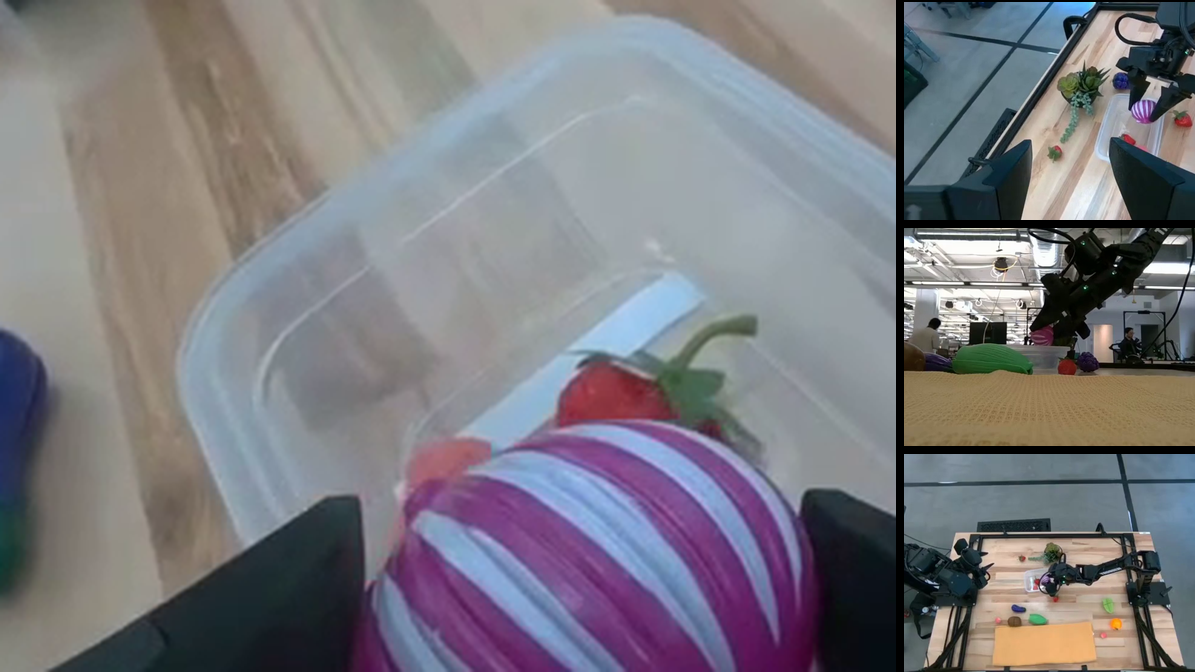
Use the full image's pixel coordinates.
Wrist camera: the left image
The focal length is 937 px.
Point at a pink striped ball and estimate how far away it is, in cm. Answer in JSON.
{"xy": [584, 651], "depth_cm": 8.0}
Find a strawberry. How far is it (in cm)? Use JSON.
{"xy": [641, 385], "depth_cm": 17.2}
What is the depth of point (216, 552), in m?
0.22
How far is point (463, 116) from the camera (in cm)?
19.3
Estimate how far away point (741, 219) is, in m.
0.22
